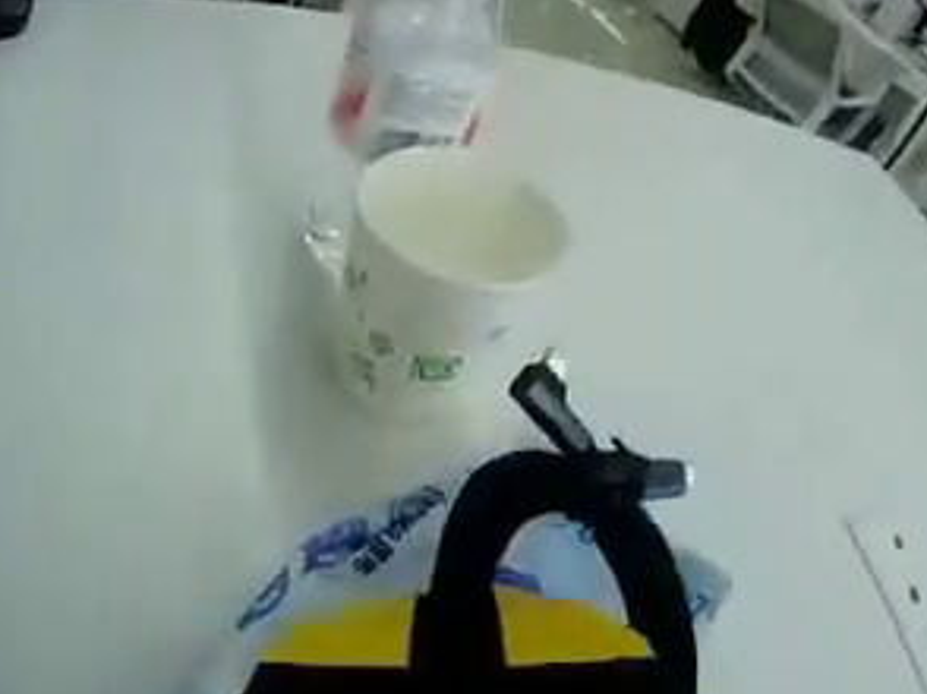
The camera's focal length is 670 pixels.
How long is the white paper cup at (455,244) physically? In metres, please.
0.097 m.
How much jaw opening does the white paper cup at (455,244) require? In metres, please.
0.064 m.
Along the viewing direction, how far away is the white paper cup at (455,244)? In metres, please.
0.209 m.
